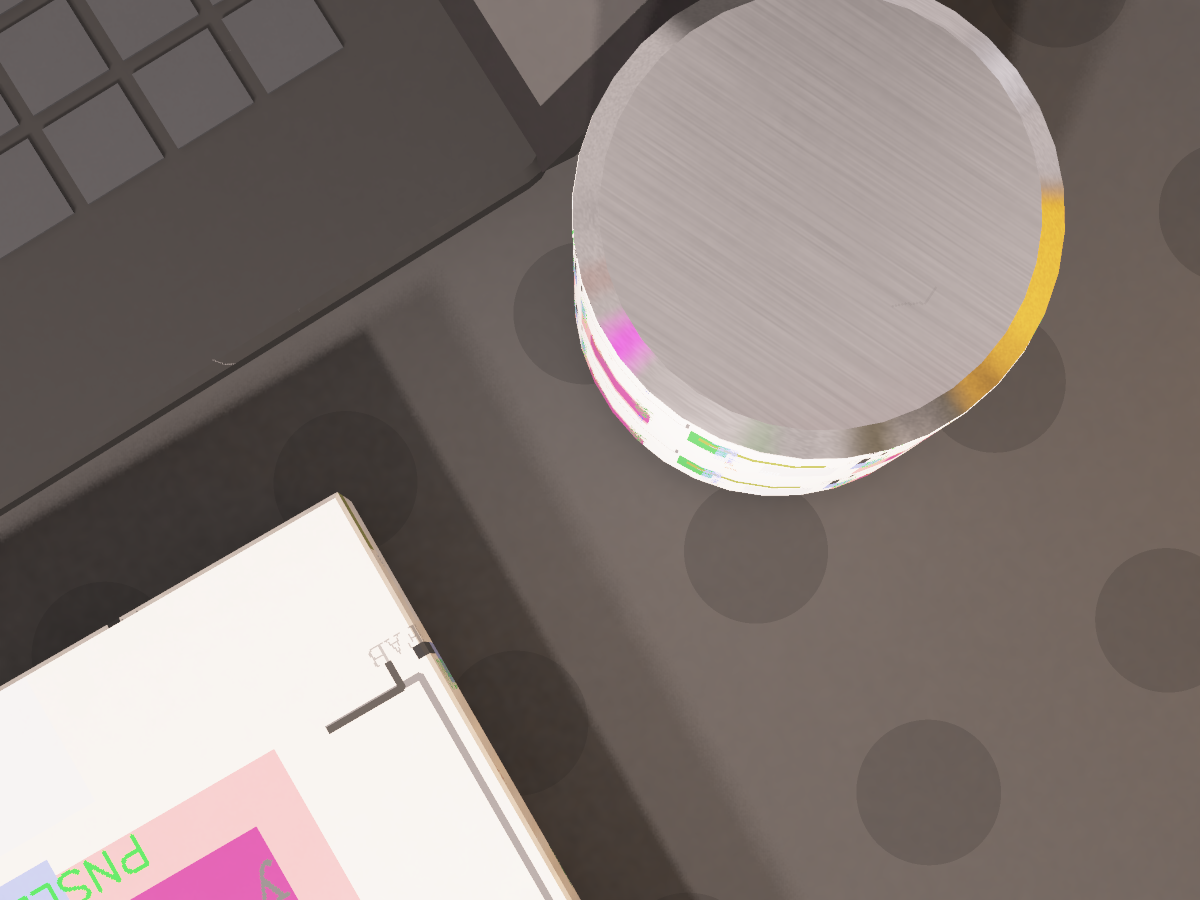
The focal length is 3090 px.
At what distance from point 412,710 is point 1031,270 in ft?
0.457

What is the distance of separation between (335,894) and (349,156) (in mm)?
133

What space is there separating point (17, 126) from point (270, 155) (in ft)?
0.151

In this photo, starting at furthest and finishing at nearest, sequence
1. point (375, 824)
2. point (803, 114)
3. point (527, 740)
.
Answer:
point (527, 740)
point (375, 824)
point (803, 114)

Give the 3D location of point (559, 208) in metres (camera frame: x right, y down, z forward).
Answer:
(-0.007, -0.045, 0.570)

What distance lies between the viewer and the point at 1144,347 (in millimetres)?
568

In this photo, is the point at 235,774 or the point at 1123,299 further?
the point at 1123,299

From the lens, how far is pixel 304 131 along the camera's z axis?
1.832 feet

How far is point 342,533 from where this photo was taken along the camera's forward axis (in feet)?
1.743

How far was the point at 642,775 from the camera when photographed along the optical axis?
0.563m

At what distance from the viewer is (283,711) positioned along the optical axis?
1.736ft

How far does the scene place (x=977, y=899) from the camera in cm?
56.1

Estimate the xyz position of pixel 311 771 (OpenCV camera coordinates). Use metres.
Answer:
(-0.049, 0.055, 0.529)

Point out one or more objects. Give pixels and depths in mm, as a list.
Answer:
- can (810, 236): 459 mm

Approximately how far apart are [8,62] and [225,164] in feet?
0.142

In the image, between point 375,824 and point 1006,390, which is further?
point 1006,390

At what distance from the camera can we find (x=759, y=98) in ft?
1.509

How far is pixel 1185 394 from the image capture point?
568 millimetres
